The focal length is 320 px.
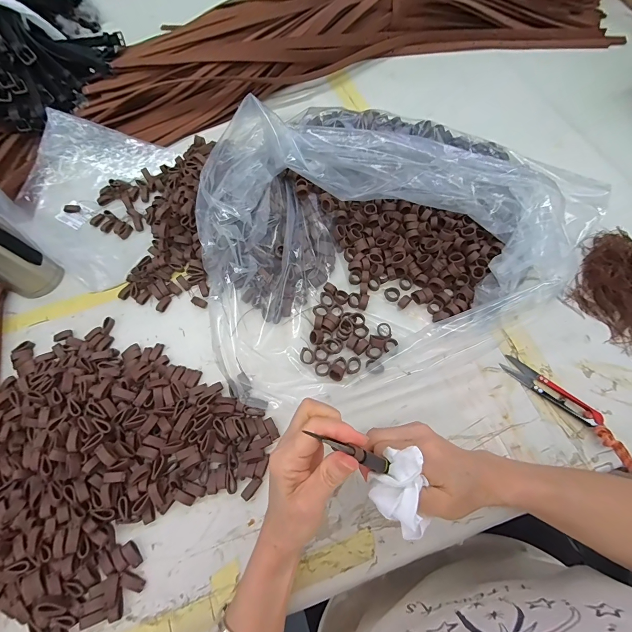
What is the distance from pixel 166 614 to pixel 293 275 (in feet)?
1.194

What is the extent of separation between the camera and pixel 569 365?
371 mm

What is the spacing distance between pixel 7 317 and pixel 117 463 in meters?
0.283

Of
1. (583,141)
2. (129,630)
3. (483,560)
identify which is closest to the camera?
(129,630)

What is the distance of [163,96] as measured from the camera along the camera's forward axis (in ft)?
1.748

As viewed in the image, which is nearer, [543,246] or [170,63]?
[543,246]

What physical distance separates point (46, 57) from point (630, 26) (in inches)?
42.03

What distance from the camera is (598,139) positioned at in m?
0.480

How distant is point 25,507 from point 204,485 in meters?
0.172

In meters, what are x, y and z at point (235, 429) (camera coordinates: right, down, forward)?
(-0.087, 0.121, 0.343)

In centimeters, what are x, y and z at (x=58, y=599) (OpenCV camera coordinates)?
(-23.4, 25.7, 29.1)

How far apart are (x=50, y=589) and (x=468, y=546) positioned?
1.509 ft

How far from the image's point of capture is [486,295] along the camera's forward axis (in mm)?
391

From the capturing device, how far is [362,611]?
35.6cm

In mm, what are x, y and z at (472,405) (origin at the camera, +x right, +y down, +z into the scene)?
(174, 100, 357)

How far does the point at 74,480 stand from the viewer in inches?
12.55

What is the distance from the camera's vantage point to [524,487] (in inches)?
10.52

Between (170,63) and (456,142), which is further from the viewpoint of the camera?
(170,63)

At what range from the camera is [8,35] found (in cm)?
50.7

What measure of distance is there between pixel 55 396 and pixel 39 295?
0.565 feet

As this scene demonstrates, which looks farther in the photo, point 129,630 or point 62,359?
point 62,359

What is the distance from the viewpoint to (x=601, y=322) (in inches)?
15.26

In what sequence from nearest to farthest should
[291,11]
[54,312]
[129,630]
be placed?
[129,630] < [54,312] < [291,11]
